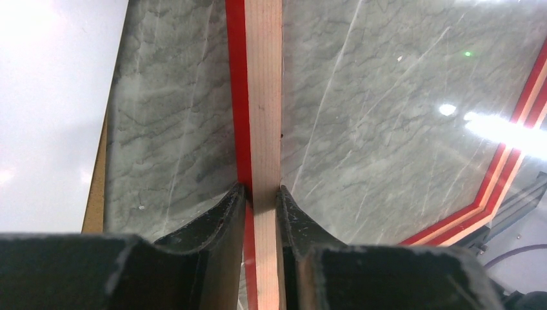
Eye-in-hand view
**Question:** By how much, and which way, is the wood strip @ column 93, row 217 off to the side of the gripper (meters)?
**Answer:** Left: 0.073 meters

